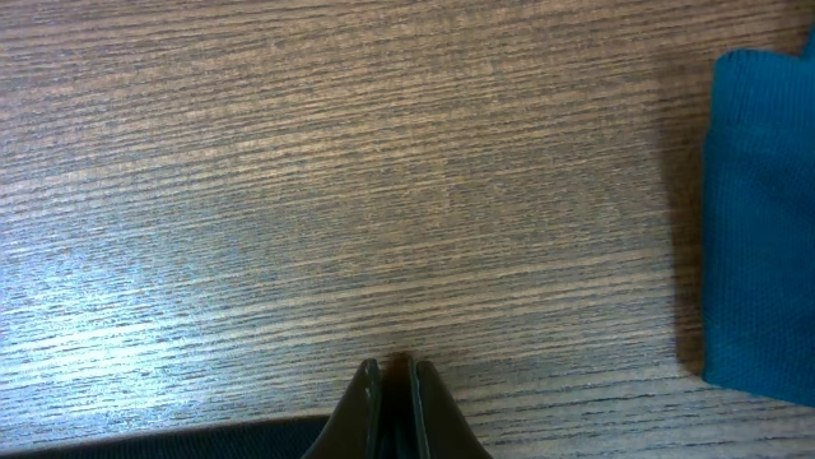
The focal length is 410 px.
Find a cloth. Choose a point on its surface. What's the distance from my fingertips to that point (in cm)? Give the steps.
Where the fingertips would meet: at (402, 380), depth: about 9.5 cm
Cloth: at (759, 142), depth: about 9.4 cm
Forward = object depth - fingertip depth = 9.4 - 9.5 = -0.1 cm
Right of the fingertips: about 8.2 cm
Down from the fingertips: about -5.5 cm
Total distance = sqrt(forward^2 + right^2 + down^2) = sqrt((-0.1)^2 + 8.2^2 + (-5.5)^2) = 9.9 cm
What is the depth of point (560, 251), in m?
0.104
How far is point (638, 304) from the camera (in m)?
0.102
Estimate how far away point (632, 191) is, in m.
0.106
